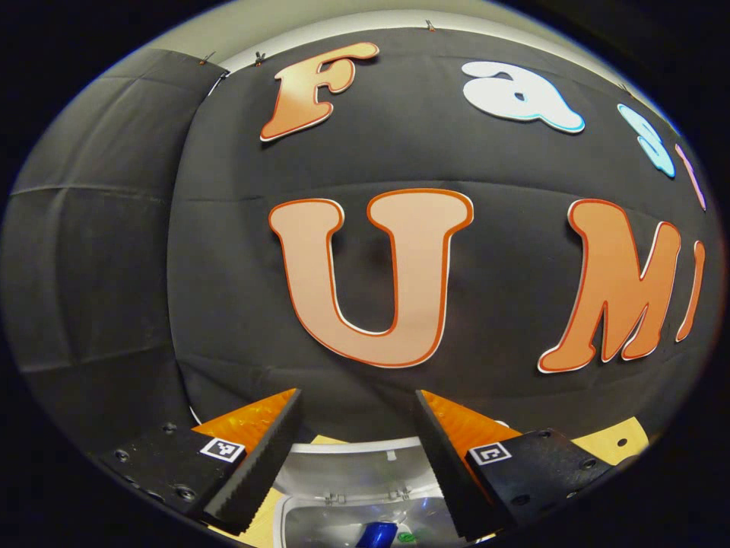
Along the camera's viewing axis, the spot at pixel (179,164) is 18 in out.
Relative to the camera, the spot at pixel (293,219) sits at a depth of 17 in.
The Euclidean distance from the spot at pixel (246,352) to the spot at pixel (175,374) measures 11 in.
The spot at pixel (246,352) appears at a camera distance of 19 in.
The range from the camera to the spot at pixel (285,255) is 17 in.
